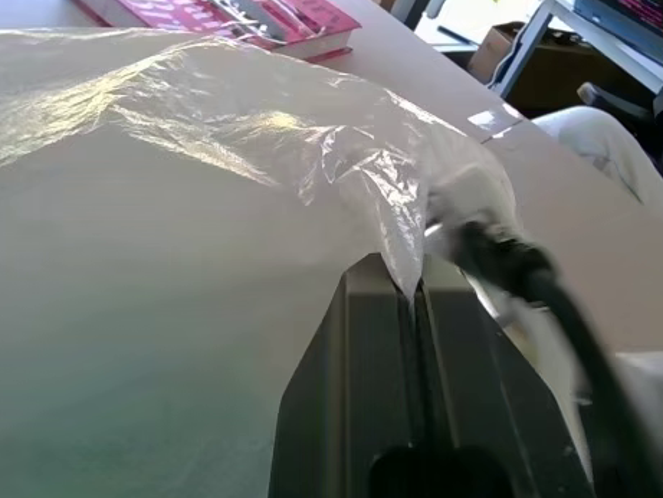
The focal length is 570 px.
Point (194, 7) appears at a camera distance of 479 millimetres.
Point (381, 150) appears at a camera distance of 120 millimetres.
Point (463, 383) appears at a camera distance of 63 millimetres.
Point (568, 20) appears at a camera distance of 1282 millimetres.
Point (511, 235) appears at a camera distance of 124 millimetres.
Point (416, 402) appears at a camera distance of 64 millimetres.
